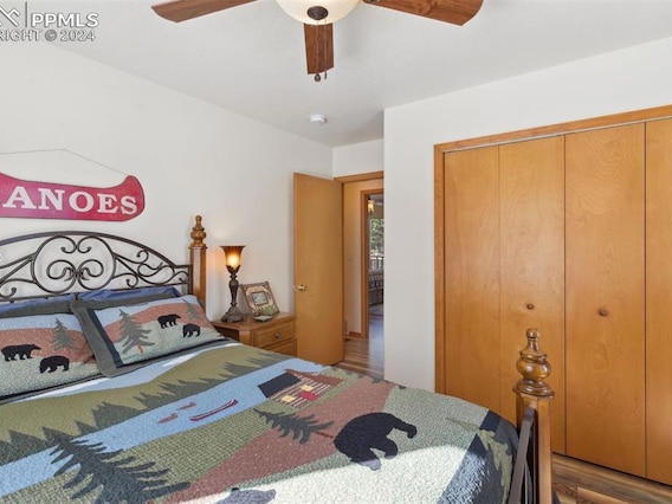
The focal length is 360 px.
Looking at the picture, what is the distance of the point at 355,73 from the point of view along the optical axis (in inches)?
93.6

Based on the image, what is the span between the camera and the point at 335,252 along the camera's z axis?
4036 mm

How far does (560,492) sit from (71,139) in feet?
11.2

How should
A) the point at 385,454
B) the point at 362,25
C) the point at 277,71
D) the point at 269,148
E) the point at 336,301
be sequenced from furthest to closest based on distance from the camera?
1. the point at 336,301
2. the point at 269,148
3. the point at 277,71
4. the point at 362,25
5. the point at 385,454

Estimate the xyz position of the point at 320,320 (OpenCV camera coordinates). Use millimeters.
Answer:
(-170, 709, 3731)

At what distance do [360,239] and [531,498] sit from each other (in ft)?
14.1

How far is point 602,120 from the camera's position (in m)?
2.21

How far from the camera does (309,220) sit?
3.64 m

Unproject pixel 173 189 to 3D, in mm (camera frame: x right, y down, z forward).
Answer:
(-1191, -453, 2597)

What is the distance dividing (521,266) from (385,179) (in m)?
1.26

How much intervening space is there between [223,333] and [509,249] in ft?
7.26

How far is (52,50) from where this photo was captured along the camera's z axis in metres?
1.99

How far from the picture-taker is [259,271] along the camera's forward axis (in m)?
3.33

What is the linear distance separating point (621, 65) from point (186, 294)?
319 cm

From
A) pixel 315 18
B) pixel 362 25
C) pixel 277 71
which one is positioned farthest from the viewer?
pixel 277 71

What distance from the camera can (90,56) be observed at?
2.11 meters

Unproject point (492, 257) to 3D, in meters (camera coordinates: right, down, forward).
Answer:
(1.12, 0.04, 2.59)

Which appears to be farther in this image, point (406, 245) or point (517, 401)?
point (406, 245)

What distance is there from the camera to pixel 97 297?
2.05 m

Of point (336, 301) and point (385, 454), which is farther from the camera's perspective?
point (336, 301)

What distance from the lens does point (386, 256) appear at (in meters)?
3.08

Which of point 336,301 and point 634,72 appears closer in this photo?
point 634,72

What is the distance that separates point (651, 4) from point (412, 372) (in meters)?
2.64
